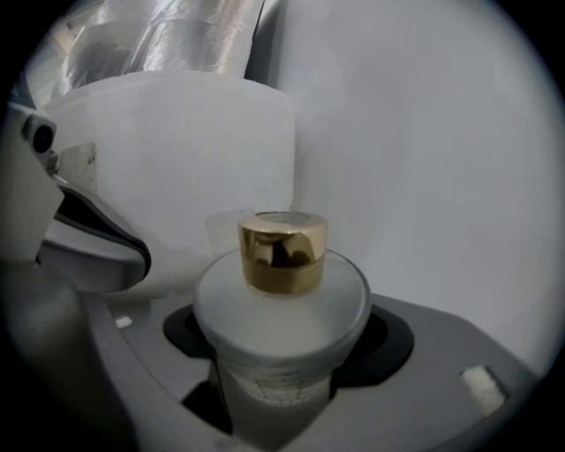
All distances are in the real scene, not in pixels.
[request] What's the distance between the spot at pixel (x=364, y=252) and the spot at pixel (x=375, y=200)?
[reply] Roughly 1.9 inches.
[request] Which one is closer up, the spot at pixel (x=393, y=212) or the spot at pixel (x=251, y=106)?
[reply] The spot at pixel (x=393, y=212).
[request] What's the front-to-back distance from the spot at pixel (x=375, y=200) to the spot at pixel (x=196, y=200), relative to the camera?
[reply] Roughly 0.9 inches.
